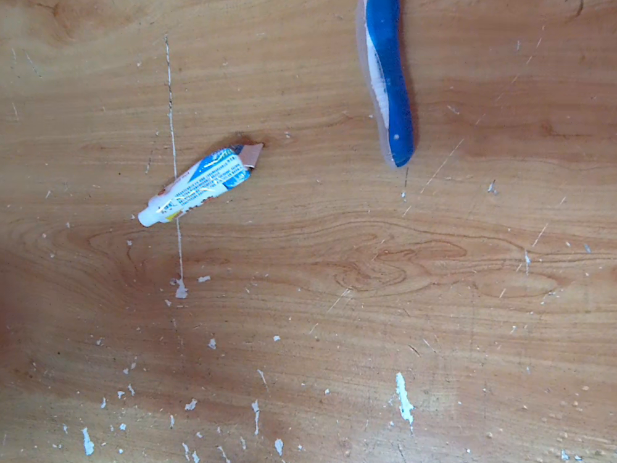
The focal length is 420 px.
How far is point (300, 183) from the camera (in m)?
0.273
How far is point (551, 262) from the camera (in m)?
0.228
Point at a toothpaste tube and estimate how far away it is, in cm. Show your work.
Position in the image: (221, 171)
Opposite edges: (138, 219), (262, 147)
Apparent size = √((262 - 138)² + (219 - 147)²) = 143 px
Actual size ≈ 10.0 cm
Distance = focal length × actual size / apparent size = 420 × 10.0 / 143 = 29.4 cm
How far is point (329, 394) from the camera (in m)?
0.264
